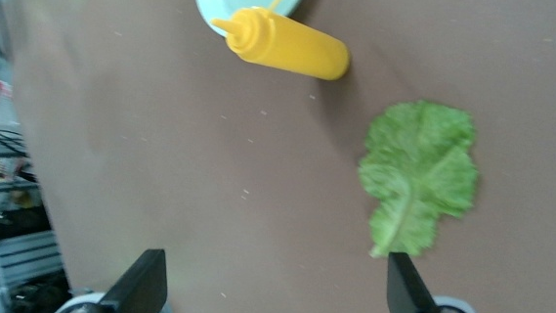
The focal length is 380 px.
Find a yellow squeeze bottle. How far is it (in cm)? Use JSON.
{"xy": [267, 38], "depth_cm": 31.3}
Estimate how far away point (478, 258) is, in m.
0.34
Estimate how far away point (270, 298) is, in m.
0.47
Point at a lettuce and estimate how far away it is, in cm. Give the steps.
Position in the image: (416, 167)
Edges: (413, 103), (423, 249)
Size in the image = √((423 − 413)² + (249 − 103)²) = 146 px
Real size ≈ 14.4 cm
Distance = focal length × real size ÷ size in the image = 380 × 14.4 ÷ 146 = 37.5 cm
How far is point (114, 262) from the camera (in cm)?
66.7
